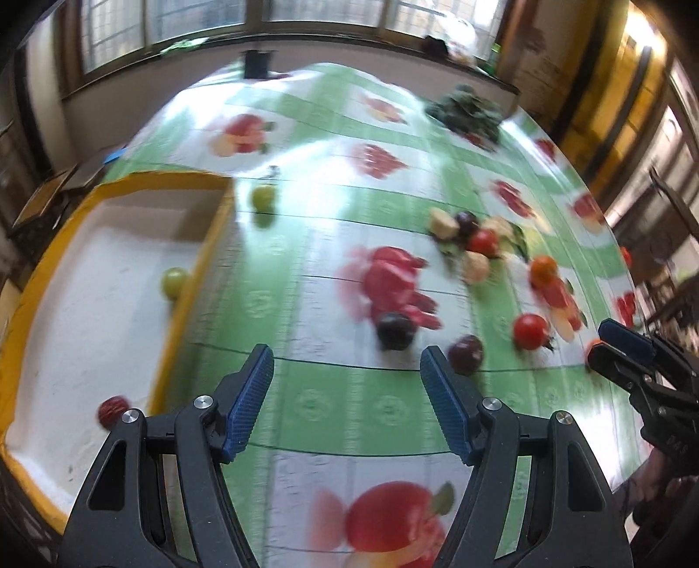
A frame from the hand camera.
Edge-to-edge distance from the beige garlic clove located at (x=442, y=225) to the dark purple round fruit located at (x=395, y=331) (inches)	4.3
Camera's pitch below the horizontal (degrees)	55
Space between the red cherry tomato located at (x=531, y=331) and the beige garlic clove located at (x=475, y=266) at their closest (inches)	1.8
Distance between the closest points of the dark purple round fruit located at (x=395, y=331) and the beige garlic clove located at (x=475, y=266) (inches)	3.2
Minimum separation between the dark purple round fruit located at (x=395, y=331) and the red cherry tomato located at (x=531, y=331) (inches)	3.7
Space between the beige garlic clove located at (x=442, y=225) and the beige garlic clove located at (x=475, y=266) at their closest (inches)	1.2
